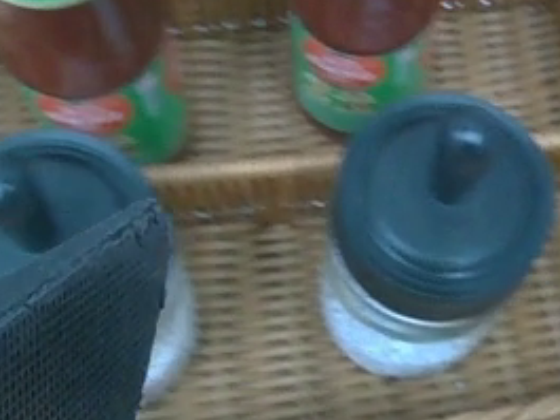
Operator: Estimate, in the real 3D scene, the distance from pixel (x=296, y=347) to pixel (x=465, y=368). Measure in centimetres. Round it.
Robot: approx 6 cm
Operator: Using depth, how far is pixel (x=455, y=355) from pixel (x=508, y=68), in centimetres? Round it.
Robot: I'd say 14 cm.
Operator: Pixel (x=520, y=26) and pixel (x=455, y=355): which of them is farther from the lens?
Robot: I'd go with pixel (x=520, y=26).
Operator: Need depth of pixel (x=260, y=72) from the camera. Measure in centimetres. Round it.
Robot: 39 cm or so.
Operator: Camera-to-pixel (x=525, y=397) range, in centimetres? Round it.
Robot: Around 34 cm.
